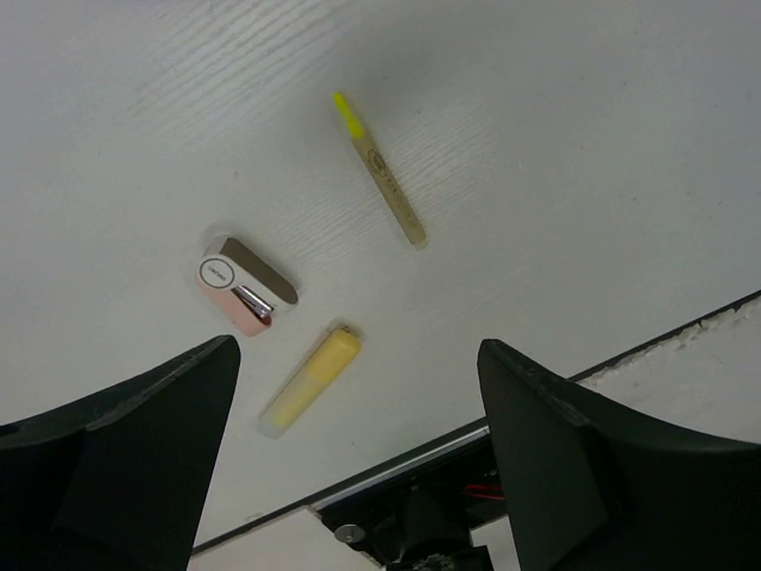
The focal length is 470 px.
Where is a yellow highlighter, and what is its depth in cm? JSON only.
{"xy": [363, 142], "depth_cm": 26.8}
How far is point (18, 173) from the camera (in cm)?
26.8
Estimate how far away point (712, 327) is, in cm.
35.2
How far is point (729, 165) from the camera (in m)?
0.289
